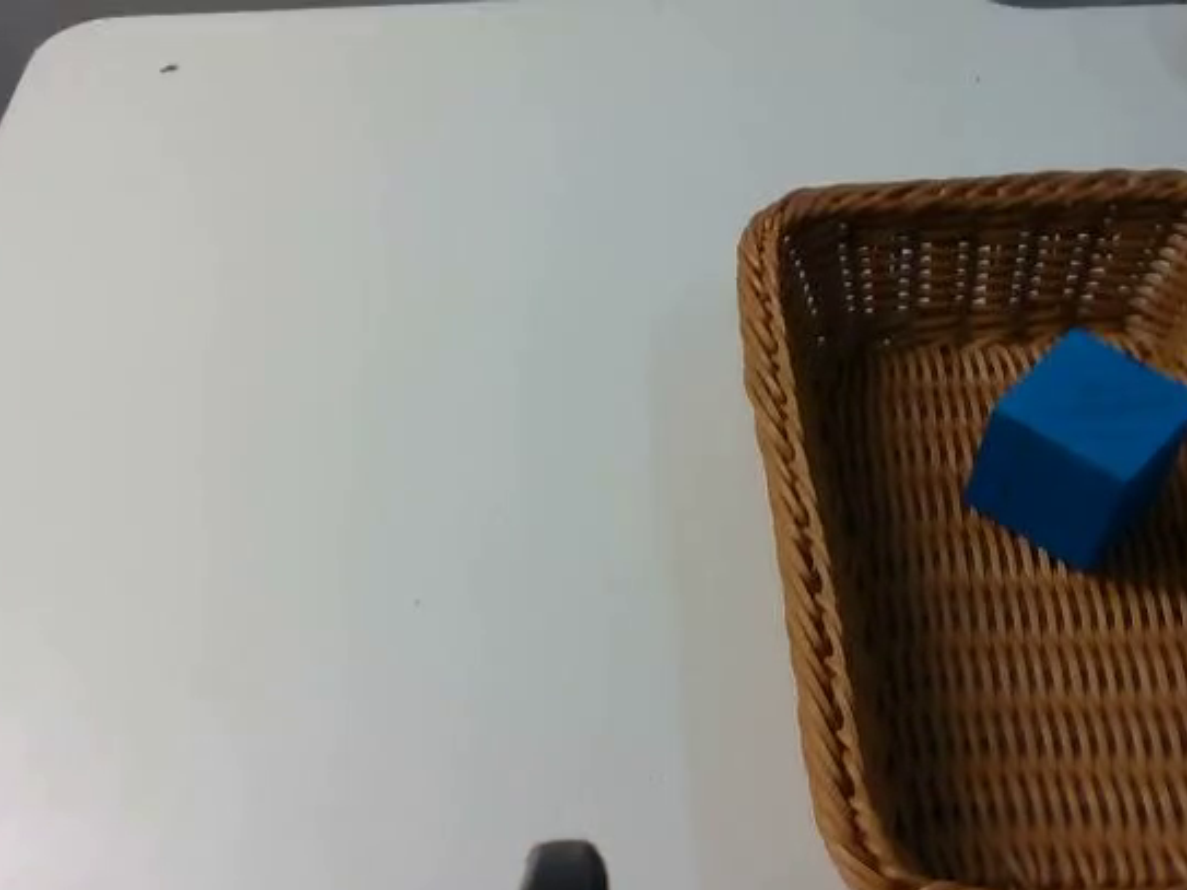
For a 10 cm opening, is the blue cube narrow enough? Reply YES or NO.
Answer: YES.
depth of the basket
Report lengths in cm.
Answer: 41.3 cm.
